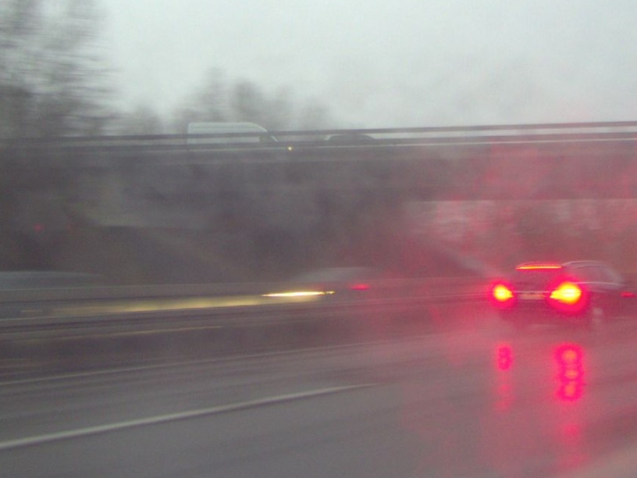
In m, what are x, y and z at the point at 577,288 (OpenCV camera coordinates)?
(4.86, 0.91, 15.42)

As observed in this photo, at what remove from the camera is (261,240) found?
44.2m

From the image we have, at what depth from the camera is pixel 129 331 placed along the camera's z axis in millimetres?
12956

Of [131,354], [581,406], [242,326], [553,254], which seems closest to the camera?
[581,406]

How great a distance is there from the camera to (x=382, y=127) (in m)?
39.6

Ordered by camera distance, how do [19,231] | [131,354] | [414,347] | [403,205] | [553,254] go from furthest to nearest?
1. [403,205]
2. [19,231]
3. [553,254]
4. [414,347]
5. [131,354]

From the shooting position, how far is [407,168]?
40.2 meters

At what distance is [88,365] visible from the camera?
441 inches

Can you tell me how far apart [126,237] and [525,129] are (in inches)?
802

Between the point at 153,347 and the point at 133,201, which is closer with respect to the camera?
the point at 153,347

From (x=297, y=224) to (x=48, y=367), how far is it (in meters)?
39.3

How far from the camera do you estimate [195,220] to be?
43.2 meters

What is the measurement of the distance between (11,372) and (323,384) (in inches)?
175

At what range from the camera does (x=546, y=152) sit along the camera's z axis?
38591 mm

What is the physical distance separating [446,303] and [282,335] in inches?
148

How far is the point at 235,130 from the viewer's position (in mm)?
39199

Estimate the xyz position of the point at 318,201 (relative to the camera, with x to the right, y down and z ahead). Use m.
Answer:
(-0.09, -2.44, 51.55)

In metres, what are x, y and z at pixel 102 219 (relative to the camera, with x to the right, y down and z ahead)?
(-11.22, -0.95, 38.83)

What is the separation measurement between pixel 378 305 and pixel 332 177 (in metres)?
23.5

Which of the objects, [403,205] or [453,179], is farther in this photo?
[403,205]

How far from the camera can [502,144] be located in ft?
125

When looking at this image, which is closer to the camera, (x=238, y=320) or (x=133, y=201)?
(x=238, y=320)

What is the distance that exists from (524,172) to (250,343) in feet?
95.1
